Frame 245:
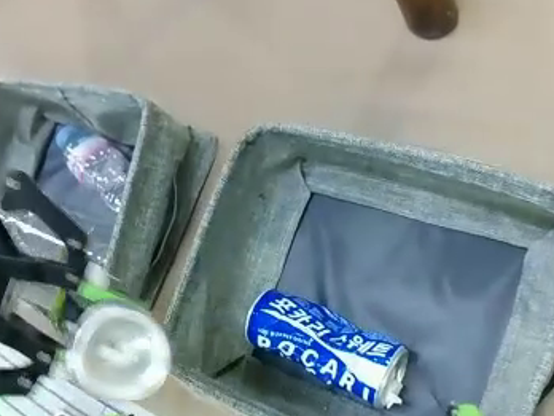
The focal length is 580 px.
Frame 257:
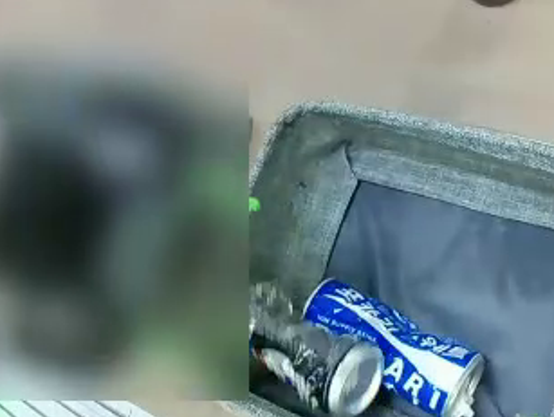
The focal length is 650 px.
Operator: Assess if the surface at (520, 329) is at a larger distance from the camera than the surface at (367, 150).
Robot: No.
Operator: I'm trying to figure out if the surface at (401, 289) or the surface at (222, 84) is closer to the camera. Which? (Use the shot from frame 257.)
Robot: surface at (401, 289)
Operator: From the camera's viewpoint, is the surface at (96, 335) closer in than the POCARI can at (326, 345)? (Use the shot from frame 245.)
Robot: Yes.
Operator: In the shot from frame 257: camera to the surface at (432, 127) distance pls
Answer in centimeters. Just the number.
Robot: 41.6
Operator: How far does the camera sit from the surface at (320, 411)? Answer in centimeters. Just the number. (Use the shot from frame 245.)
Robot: 45.3
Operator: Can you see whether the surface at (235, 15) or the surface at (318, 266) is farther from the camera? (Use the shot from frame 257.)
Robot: surface at (235, 15)
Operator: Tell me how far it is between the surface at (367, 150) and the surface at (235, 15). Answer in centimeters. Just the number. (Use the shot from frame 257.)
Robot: 23.7
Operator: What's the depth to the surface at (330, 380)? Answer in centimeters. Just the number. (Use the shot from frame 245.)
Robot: 43.0
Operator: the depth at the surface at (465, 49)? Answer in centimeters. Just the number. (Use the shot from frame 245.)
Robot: 51.0
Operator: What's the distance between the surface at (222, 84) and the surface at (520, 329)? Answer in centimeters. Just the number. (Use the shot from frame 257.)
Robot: 36.8
